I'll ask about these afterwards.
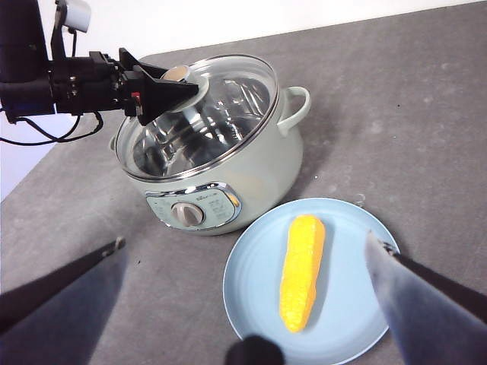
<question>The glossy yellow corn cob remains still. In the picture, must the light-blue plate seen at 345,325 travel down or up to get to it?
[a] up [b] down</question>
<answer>[a]</answer>
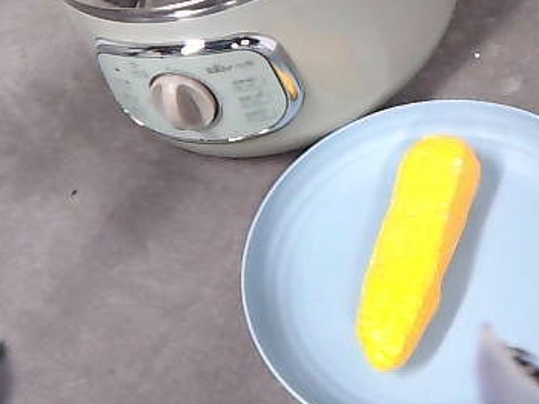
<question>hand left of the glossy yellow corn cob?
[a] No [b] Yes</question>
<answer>[b]</answer>
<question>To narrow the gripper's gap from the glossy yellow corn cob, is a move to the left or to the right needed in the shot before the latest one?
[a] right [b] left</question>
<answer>[a]</answer>
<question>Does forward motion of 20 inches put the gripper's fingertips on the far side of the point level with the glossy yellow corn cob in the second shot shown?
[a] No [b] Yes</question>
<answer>[b]</answer>
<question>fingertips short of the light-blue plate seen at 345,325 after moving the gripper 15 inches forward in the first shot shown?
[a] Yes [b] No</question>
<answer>[b]</answer>
